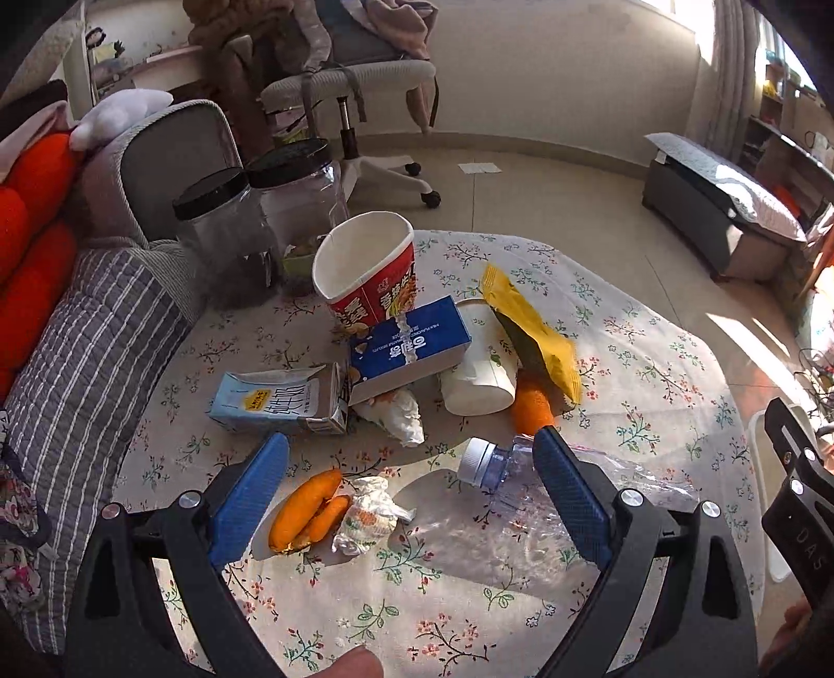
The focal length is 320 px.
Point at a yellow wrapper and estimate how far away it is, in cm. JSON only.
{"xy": [542, 349], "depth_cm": 21.5}
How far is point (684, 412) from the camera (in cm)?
21.7
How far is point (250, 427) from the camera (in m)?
0.23
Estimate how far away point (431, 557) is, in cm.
18.6
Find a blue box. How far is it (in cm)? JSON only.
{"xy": [427, 340], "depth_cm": 22.7}
